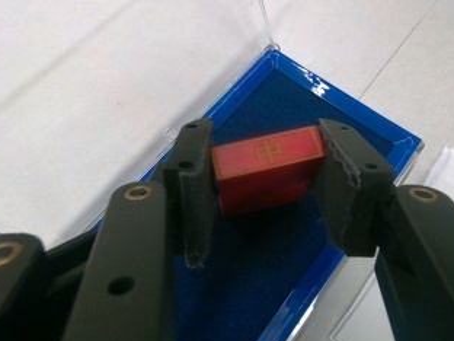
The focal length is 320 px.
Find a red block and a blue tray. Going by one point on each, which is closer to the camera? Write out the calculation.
Red block: at (265, 166), depth: about 8.1 cm
Blue tray: at (246, 296), depth: about 11.5 cm
Comparison: 8.1 < 11.5
Closer to the camera: red block
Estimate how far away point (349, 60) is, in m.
0.17
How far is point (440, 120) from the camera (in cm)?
15.8
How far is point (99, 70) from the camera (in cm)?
17.2
